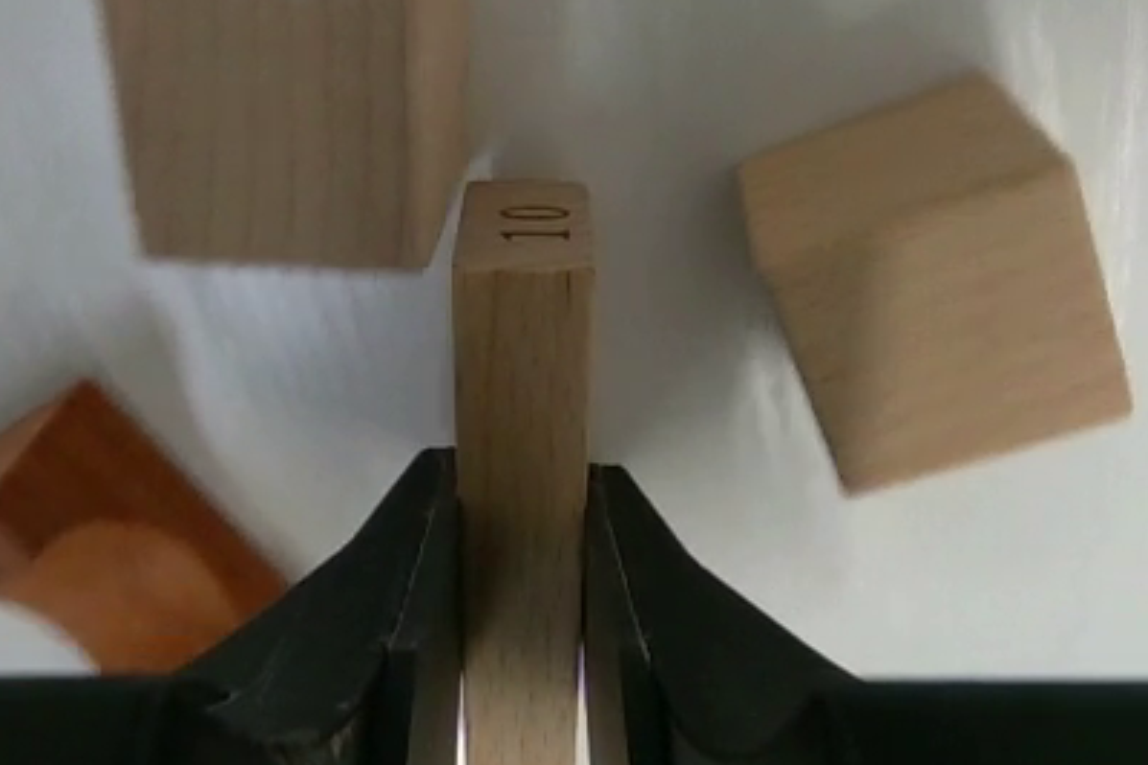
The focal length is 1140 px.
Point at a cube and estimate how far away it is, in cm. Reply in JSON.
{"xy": [922, 234], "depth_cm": 10.5}
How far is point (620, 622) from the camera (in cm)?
9.3
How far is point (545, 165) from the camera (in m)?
0.136
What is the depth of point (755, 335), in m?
0.144
